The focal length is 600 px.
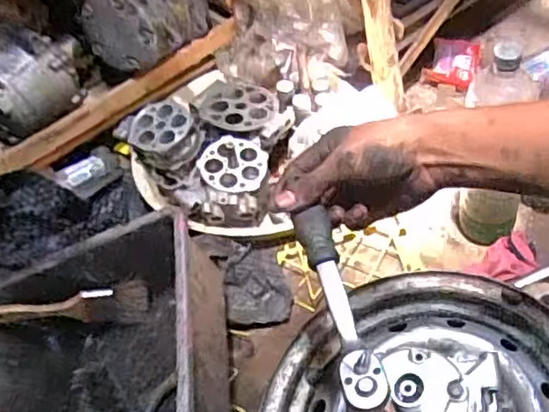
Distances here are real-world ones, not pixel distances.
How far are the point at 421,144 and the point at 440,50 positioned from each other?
69.8 centimetres

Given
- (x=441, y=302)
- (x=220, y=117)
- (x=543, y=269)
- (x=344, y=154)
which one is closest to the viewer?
(x=344, y=154)

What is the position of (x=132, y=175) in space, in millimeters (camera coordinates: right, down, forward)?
(-210, -44, 1035)

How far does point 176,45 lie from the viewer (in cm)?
101.4

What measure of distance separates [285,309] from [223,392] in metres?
0.17

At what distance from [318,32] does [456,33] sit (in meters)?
0.30

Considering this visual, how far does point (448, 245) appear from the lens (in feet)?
2.82

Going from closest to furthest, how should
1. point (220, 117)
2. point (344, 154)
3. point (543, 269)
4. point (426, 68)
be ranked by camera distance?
point (344, 154)
point (543, 269)
point (220, 117)
point (426, 68)

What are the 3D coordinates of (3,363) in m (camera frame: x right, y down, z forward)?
(-0.314, 0.193, 0.800)

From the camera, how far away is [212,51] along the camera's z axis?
109.4cm

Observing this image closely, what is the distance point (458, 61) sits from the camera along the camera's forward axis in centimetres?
103.7

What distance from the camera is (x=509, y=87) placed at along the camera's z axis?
0.68 metres

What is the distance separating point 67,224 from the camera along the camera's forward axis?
0.96m

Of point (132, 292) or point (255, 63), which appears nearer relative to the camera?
point (132, 292)

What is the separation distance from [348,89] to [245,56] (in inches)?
7.48

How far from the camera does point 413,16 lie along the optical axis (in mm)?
960

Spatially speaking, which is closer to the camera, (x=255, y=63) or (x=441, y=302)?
(x=441, y=302)

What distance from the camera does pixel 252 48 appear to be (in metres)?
1.08

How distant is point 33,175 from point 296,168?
0.55 meters

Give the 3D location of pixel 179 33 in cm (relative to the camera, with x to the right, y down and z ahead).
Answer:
(-13.1, -25.5, 100.4)

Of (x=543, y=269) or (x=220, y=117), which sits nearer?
(x=543, y=269)

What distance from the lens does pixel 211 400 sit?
676 mm

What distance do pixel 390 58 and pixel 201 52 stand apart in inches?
12.52
